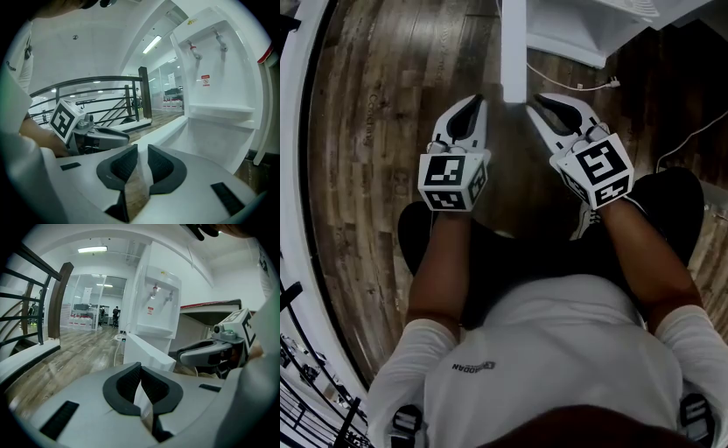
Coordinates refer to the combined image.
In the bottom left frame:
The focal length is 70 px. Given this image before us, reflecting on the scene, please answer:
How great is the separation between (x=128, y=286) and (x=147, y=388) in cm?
307.2

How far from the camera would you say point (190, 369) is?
0.671 m

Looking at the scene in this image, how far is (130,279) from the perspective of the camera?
2.250 metres

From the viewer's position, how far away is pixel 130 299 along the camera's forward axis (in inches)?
95.74

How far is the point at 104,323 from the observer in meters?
4.528

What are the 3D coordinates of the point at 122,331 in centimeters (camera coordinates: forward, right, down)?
(258.2, -74.2, -14.2)

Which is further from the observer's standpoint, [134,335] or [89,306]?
[89,306]

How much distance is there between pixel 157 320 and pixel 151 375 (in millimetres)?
359

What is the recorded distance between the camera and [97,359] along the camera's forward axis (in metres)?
0.649

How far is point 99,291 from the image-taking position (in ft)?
6.831

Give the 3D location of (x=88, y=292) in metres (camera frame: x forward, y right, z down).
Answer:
(1.919, -1.999, -1.643)

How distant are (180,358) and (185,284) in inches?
54.85

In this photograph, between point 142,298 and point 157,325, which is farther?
point 157,325

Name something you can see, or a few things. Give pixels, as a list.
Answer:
- tall white water dispenser [157,304]

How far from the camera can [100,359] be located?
2.159 feet

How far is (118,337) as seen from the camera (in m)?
1.594

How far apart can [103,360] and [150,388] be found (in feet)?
2.467

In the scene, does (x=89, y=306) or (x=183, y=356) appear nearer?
(x=183, y=356)
